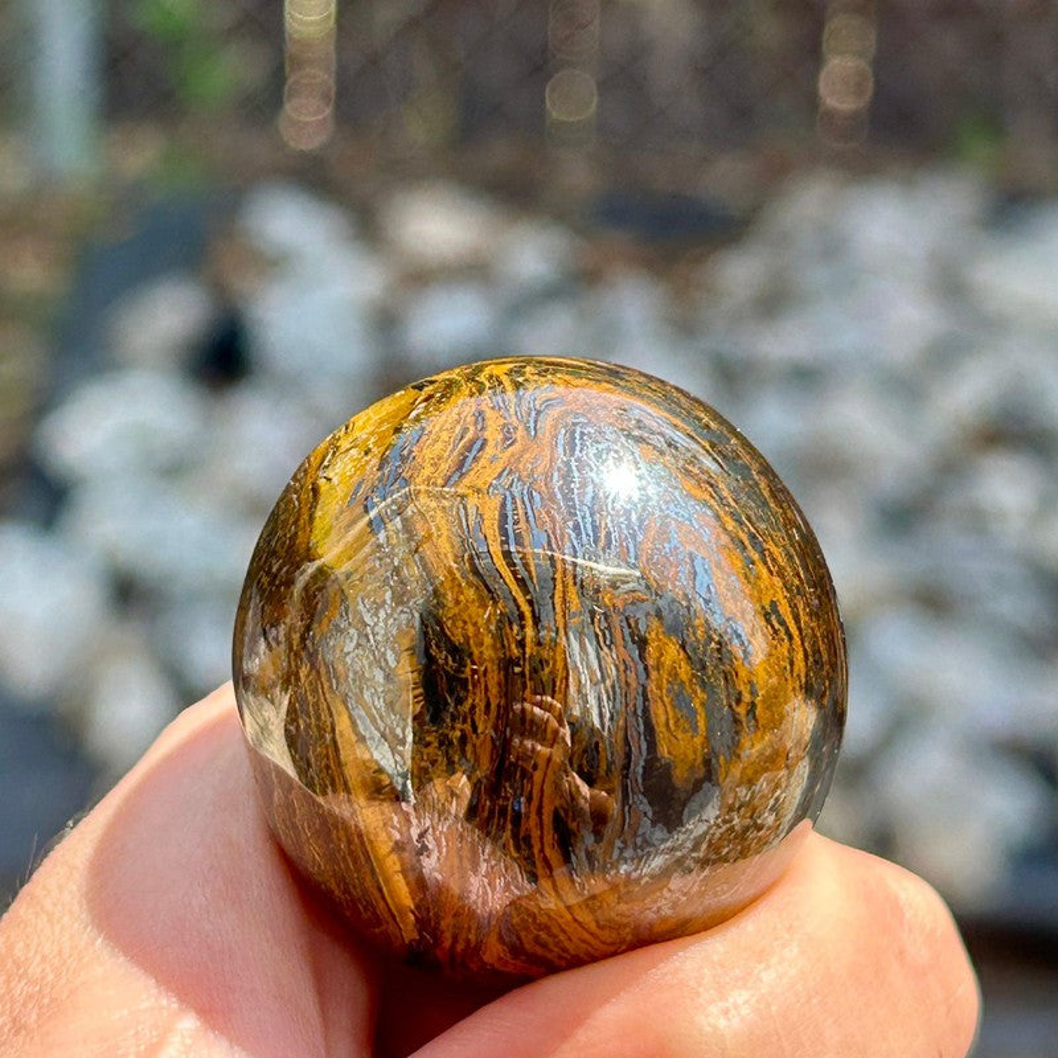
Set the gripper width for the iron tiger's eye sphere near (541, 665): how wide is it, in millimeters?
Probably around 42 millimeters.
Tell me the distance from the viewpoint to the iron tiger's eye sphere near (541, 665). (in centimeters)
It's 15.2 centimeters away.
